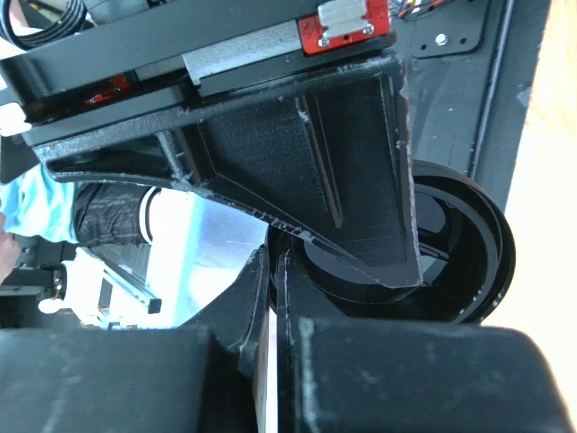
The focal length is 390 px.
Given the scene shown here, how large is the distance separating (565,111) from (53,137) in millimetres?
369

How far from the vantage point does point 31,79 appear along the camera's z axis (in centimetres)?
8.1

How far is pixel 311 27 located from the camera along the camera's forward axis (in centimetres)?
7.9

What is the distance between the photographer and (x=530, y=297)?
323 mm

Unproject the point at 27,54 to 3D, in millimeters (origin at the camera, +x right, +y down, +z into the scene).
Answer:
(-55, -34, 79)

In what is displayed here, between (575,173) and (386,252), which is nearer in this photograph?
(386,252)

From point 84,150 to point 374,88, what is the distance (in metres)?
0.074

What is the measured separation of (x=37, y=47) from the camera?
0.261 ft

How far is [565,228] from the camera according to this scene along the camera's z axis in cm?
31.3

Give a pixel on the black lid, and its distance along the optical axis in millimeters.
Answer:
(463, 252), 142 millimeters

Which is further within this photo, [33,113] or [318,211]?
[318,211]

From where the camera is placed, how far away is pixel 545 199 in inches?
12.74

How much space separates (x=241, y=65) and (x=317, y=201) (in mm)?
45

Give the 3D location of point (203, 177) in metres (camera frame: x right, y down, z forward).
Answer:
(-0.023, -0.010, 0.103)

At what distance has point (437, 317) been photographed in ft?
0.514

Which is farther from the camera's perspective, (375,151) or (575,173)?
(575,173)

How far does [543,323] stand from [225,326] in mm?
327

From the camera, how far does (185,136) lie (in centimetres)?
9.5
